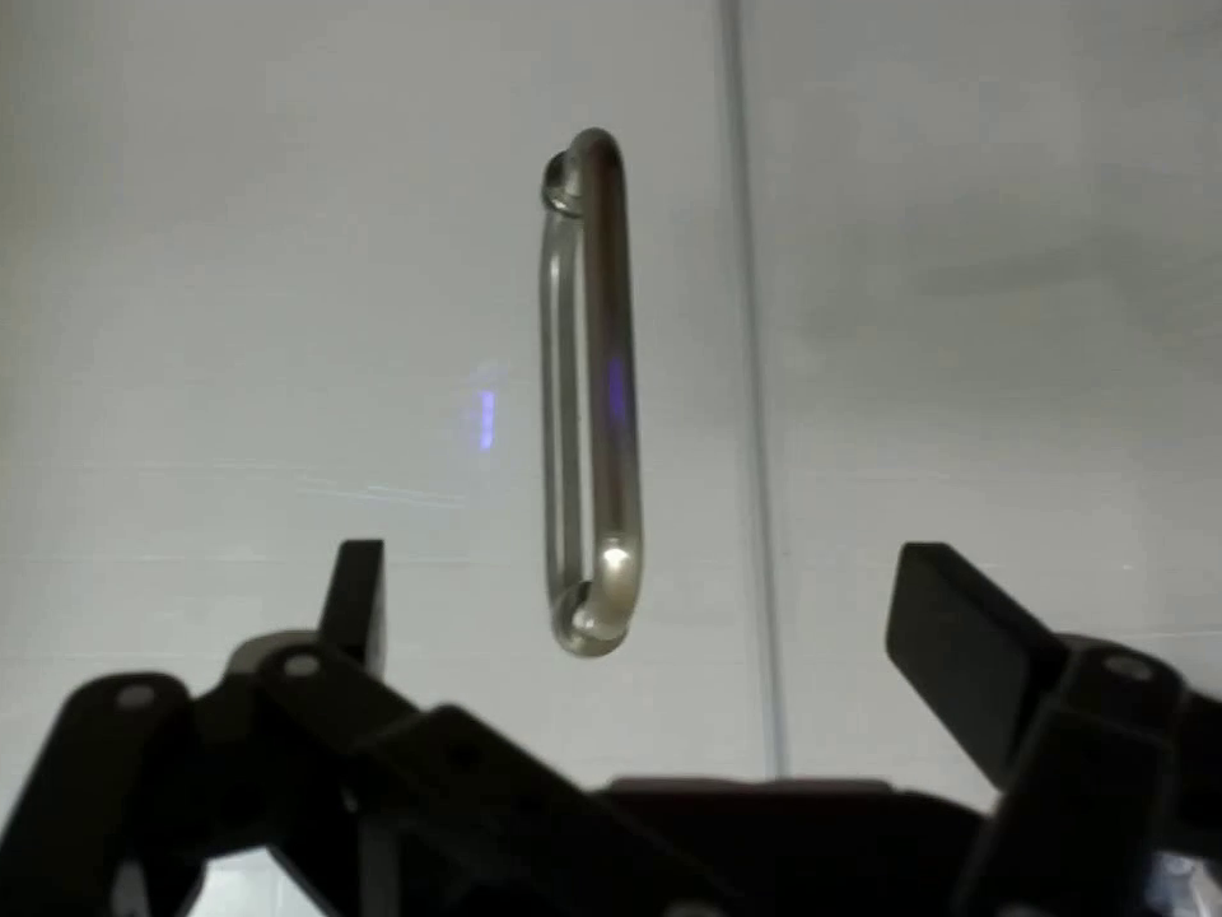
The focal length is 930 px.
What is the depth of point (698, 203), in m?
1.068
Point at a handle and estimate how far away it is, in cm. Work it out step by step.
Pixel: (586, 195)
Edges: (582, 133), (597, 655)
Size in the image = √((597 - 582)² + (655 - 133)²) = 522 px
Physical size ≈ 22.3 cm
Depth = focal length × physical size / size in the image = 930 × 22.3 / 522 = 39.7 cm
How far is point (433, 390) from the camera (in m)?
1.074
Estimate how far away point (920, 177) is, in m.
1.094
